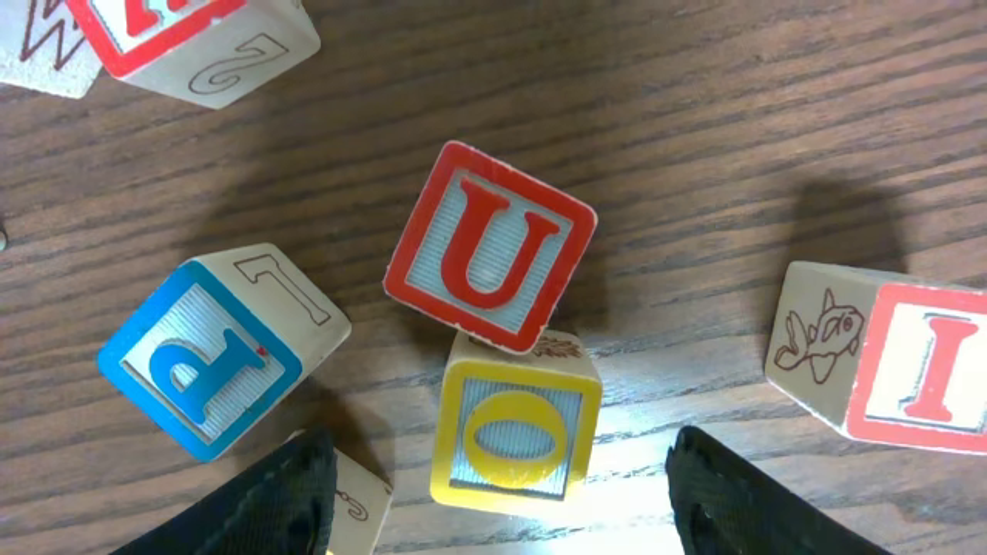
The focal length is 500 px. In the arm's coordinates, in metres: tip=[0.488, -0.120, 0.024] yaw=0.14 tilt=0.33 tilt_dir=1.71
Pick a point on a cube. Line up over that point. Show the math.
Cube: at (515, 429)
Going straight down, the gripper lands at: (492, 455)
Gap right in the picture ~ 0.004 m
Gap up in the picture ~ 0.006 m
Picture right, in the arm's axes = (cos(yaw), sin(yaw)) = (cos(0.14), sin(0.14)) = (0.990, 0.140)
Picture up, in the arm's axes = (-sin(yaw), cos(yaw)) = (-0.140, 0.990)
Move = gap right * picture right + gap up * picture up = 0.004 * (0.990, 0.140) + 0.006 * (-0.140, 0.990) = (0.003, 0.006) m
New position = tip + move = (0.488, -0.120) + (0.003, 0.006) = (0.491, -0.114) m
Distance to move = sqrt(0.003**2 + 0.006**2) = 0.007 m
Lined up already (within 0.02 m)? 0.007 < 0.02, so yes
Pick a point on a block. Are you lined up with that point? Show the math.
Block: at (879, 336)
Going straight down, the gripper lands at: (492, 455)
Gap right in the picture ~ 0.070 m
Gap up in the picture ~ 0.024 m
Picture right, in the arm's axes = (cos(yaw), sin(yaw)) = (cos(0.14), sin(0.14)) = (0.990, 0.140)
Picture up, in the arm's axes = (-sin(yaw), cos(yaw)) = (-0.140, 0.990)
Move = gap right * picture right + gap up * picture up = 0.070 * (0.990, 0.140) + 0.024 * (-0.140, 0.990) = (0.066, 0.034) m
New position = tip + move = (0.488, -0.120) + (0.066, 0.034) = (0.554, -0.086) m
Distance to move = sqrt(0.066**2 + 0.034**2) = 0.074 m
Lined up (within 0.02 m)? 0.074 >= 0.02, so no
